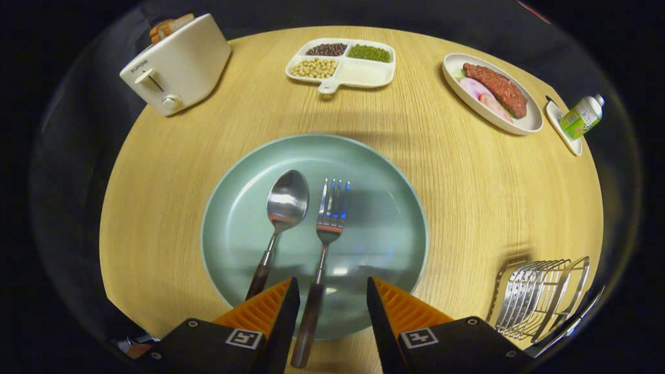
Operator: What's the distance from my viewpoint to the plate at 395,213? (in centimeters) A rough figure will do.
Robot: around 18 cm
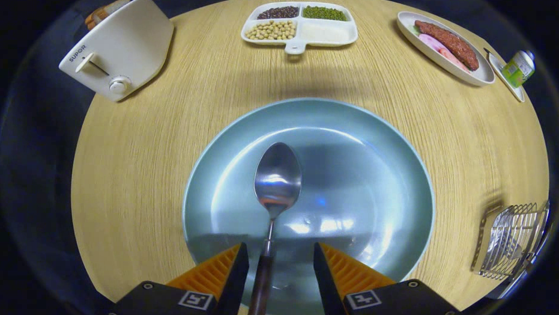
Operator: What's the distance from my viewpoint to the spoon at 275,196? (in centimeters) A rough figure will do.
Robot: around 15 cm
